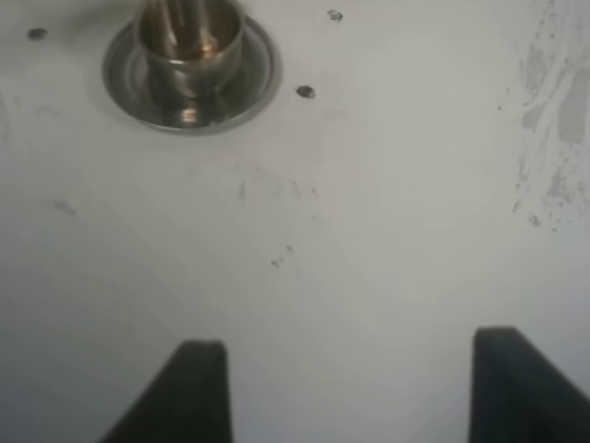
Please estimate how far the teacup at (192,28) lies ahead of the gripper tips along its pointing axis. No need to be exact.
370 mm.

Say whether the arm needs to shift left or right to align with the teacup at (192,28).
Left.

